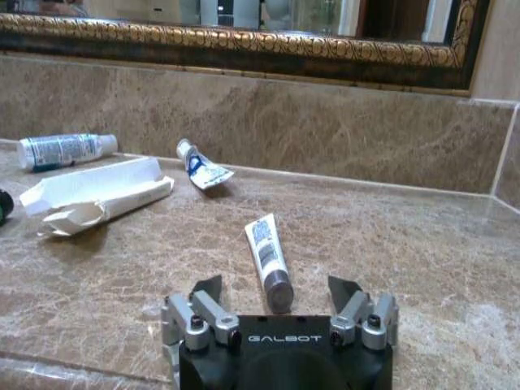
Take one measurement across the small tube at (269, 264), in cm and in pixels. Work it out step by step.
Actual size ≈ 2.6 cm
Edges: (256, 268), (284, 261)
Size in pixels = sqrt((284 - 256)^2 + (268 - 261)^2) = 29 px
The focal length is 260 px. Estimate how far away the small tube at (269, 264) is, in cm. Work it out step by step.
Depth = focal length * actual size / size in pixels = 260 * 2.6 / 29 = 23.3 cm
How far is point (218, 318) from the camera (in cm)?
13.0
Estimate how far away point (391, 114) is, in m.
0.452
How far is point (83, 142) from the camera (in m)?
0.446
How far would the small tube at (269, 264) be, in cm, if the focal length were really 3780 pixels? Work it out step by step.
Depth = focal length * actual size / size in pixels = 3780 * 2.6 / 29 = 338.9 cm
